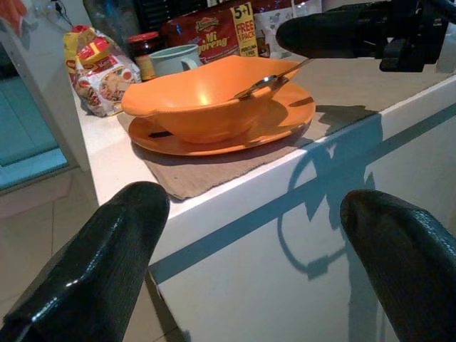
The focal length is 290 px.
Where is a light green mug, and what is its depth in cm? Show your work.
Position in the image: (174, 60)
Endpoints: (152, 64), (198, 55)
Apparent span = sqrt((198 - 152)**2 + (64 - 55)**2) = 47 px
True span ~ 7.1 cm
Distance = focal length * true span / apparent span = 290 * 7.1 / 47 = 43.8 cm
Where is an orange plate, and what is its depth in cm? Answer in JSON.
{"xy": [290, 110], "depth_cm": 33.7}
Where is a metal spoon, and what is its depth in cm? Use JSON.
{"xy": [271, 80], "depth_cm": 21.5}
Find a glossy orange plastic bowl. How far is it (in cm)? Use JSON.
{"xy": [204, 85], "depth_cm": 38.5}
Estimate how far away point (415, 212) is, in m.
0.075
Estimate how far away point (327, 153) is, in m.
0.285
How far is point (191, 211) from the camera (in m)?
0.233
